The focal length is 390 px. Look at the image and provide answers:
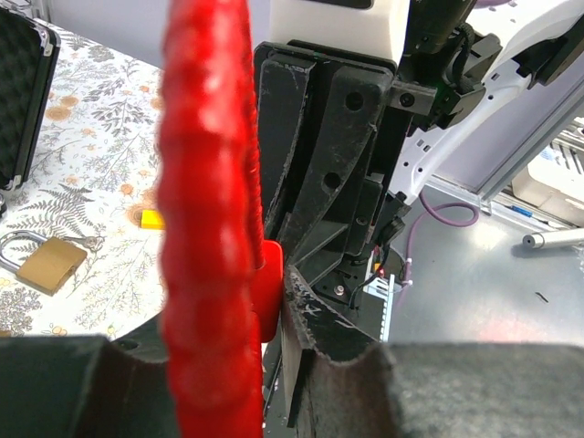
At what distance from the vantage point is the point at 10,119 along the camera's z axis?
1.494 feet

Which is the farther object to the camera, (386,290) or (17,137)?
(386,290)

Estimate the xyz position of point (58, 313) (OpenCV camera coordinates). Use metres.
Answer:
(-0.272, 0.110, 0.432)

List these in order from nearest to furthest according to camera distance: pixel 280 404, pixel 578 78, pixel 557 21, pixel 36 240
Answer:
pixel 557 21
pixel 280 404
pixel 36 240
pixel 578 78

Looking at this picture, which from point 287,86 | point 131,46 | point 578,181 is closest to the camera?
point 287,86

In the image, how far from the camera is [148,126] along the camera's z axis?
0.69m

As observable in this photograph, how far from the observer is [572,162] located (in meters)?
1.07

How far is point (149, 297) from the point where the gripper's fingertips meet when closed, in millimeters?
378

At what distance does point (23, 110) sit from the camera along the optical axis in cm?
44.9

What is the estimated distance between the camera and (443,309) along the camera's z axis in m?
0.61

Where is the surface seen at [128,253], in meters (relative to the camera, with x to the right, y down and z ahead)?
(-0.221, 0.046, 0.510)

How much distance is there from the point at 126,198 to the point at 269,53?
47.0 centimetres

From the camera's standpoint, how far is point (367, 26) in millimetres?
157

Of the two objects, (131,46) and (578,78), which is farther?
(131,46)

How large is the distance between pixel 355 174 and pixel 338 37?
0.06 meters

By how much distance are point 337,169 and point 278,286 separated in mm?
64

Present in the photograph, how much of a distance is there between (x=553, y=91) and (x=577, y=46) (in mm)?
309

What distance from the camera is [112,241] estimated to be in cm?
51.5

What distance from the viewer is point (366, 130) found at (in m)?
0.16

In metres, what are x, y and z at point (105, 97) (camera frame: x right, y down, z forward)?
(-0.347, -0.227, 0.702)

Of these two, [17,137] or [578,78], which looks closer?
[17,137]

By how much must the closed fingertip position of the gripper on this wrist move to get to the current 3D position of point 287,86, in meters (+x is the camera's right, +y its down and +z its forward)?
(0.013, -0.074, 0.011)

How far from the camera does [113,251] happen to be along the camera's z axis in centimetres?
50.5

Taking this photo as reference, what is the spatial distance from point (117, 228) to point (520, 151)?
71.8 centimetres

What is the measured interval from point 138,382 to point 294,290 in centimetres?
7.0

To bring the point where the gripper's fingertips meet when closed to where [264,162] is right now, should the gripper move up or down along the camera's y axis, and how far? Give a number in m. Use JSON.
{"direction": "up", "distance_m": 0.045}

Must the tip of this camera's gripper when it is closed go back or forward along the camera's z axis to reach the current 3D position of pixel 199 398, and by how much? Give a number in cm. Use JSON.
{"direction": "back", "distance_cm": 10.1}
